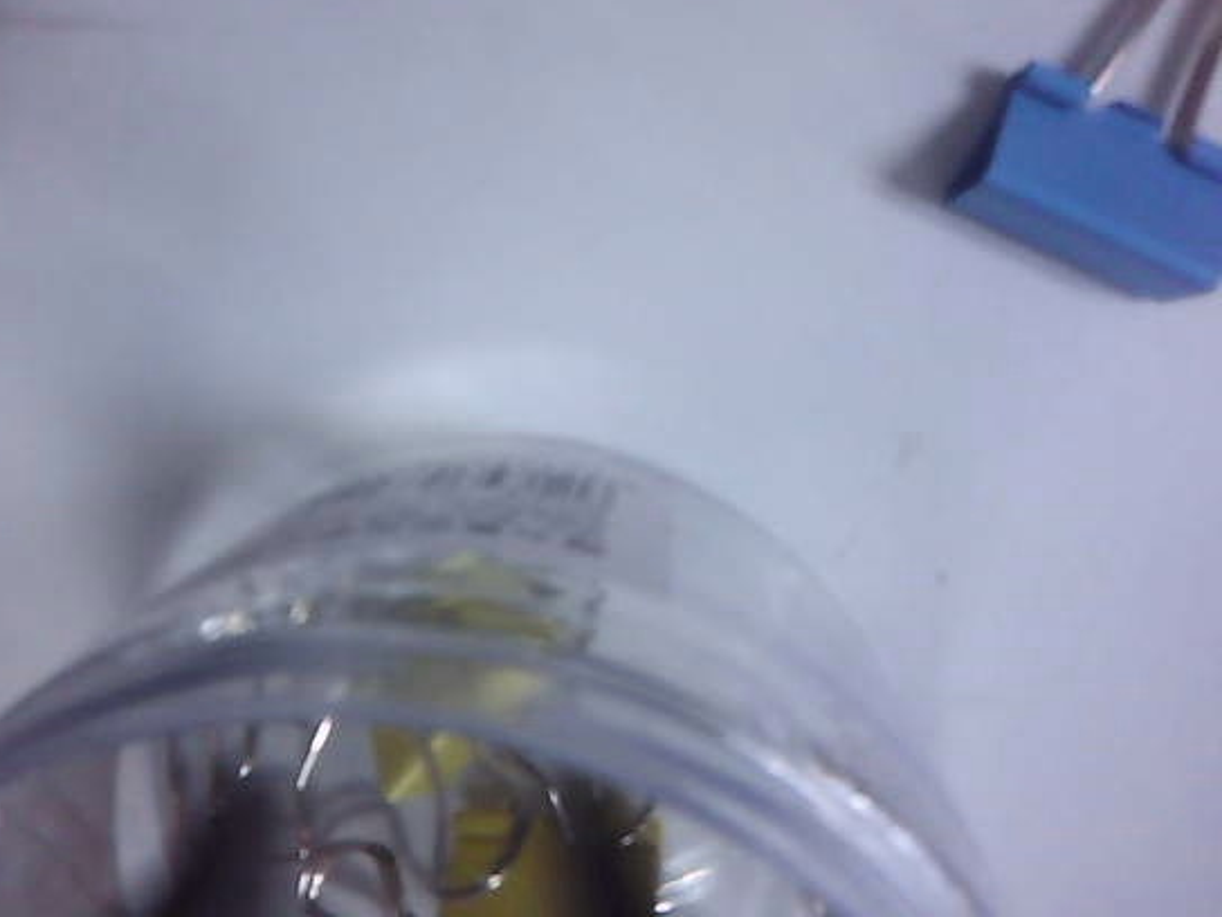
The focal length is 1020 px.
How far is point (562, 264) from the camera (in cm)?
12.0
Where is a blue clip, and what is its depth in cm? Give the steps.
Pixel: (1083, 180)
Endpoints: (1072, 264), (1147, 113)
Size in the image = √((1147 - 1072)² + (264 - 113)²) = 169 px
Real size ≈ 1.7 cm
Depth = focal length × real size / size in the image = 1020 × 1.7 / 169 = 10.3 cm
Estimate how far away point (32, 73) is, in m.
0.12
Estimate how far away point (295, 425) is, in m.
0.13
